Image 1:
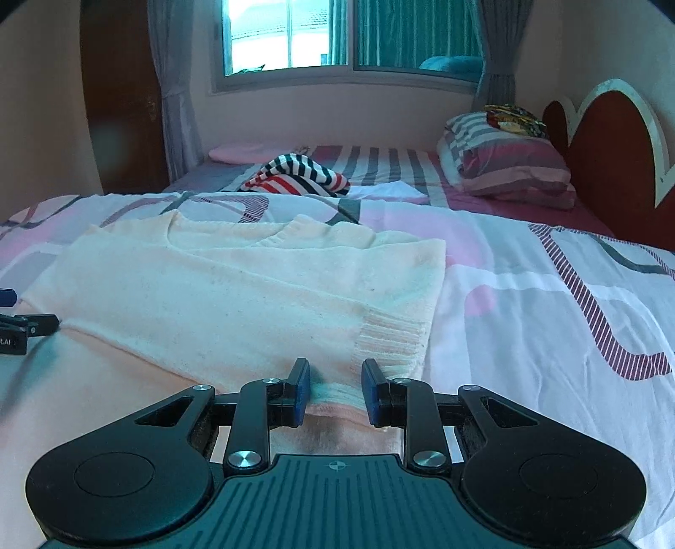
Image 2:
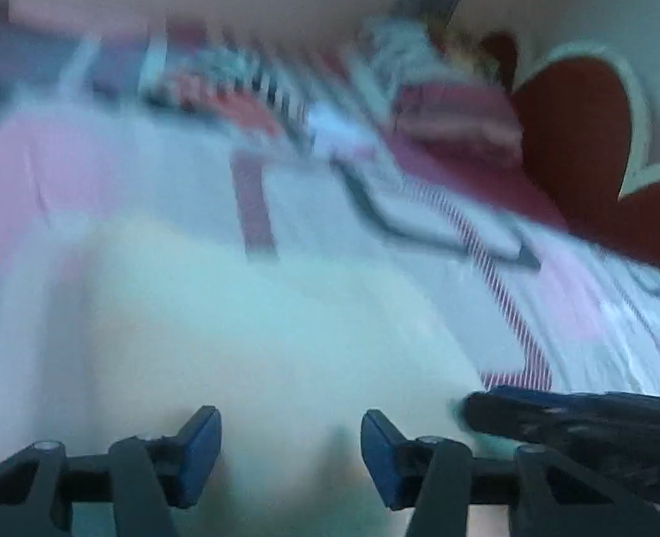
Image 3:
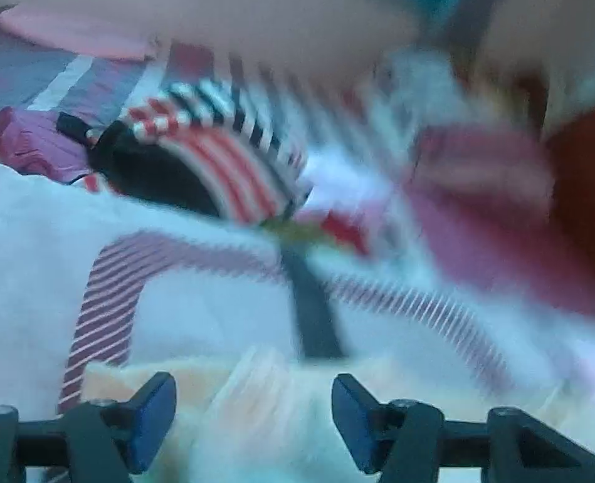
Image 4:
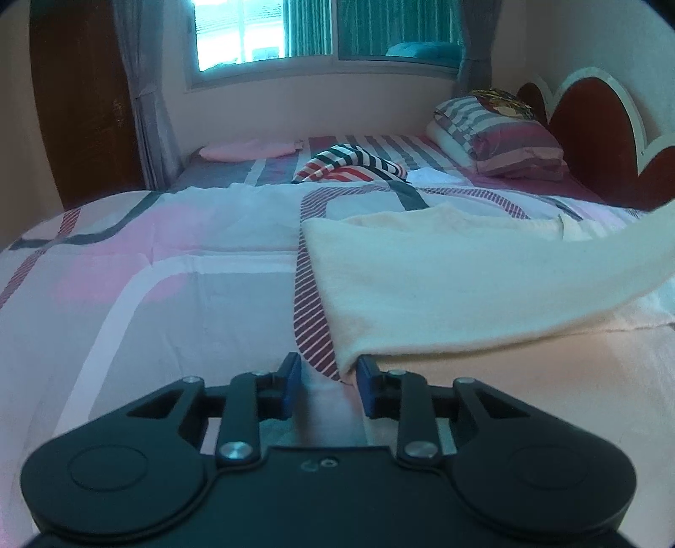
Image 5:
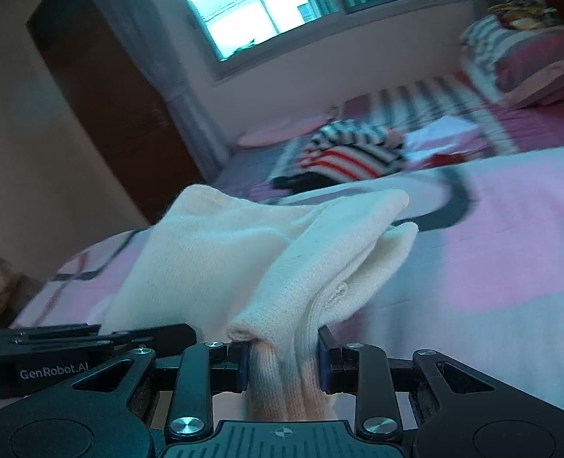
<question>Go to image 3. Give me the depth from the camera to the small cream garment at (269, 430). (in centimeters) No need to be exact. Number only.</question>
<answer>16</answer>
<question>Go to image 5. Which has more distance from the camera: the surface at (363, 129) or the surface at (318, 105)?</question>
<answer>surface at (318, 105)</answer>
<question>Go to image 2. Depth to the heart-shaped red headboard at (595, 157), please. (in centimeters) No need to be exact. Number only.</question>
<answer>142</answer>
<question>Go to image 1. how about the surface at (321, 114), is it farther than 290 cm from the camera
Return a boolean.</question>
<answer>false</answer>
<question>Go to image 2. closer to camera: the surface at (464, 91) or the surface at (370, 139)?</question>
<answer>surface at (370, 139)</answer>
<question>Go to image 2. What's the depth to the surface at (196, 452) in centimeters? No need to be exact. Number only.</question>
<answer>11</answer>
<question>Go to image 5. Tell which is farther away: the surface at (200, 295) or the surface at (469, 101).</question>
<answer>surface at (469, 101)</answer>
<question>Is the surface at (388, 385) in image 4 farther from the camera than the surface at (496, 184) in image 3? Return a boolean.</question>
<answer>false</answer>
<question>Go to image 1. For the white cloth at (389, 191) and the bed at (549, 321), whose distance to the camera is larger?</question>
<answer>white cloth</answer>
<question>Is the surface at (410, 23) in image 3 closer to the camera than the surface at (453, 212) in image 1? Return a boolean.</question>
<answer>false</answer>
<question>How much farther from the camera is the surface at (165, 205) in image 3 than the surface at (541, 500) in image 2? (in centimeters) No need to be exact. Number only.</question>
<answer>58</answer>
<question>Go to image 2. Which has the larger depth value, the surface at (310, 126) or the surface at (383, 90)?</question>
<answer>surface at (383, 90)</answer>
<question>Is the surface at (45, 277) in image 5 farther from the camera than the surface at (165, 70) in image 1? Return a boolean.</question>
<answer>true</answer>
